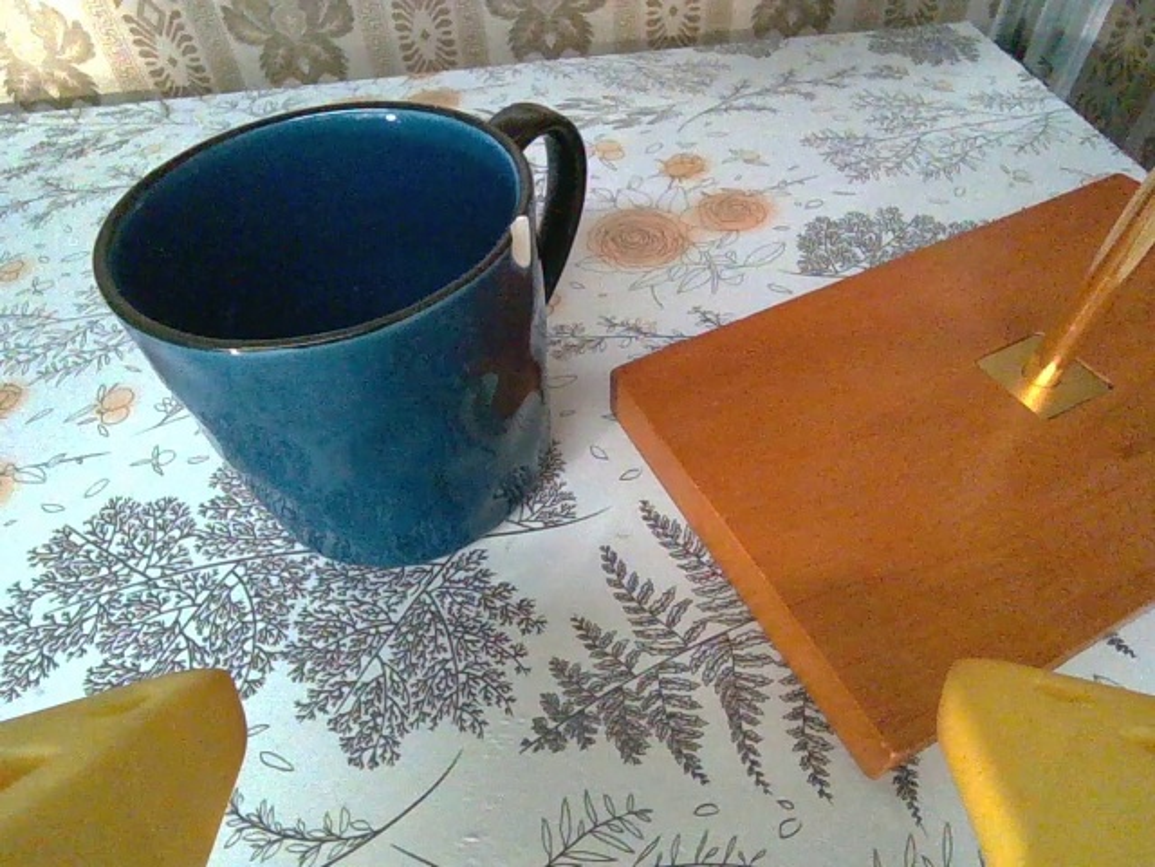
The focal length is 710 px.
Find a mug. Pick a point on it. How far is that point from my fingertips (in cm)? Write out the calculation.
Where the fingertips would meet: at (591, 701), depth ≈ 9.3 cm
Mug: at (334, 275), depth ≈ 19.2 cm
Ahead = object depth - fingertip depth = 19.2 - 9.3 = 9.9 cm
Right of the fingertips ≈ -6.9 cm
Down from the fingertips ≈ -7.9 cm
Straight-line distance = √(ahead² + right² + down²) = √(9.9² + (-6.9)² + (-7.9)²) = 14.4 cm
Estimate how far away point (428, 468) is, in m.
0.155
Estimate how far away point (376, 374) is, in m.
0.128
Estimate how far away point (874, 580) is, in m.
0.161
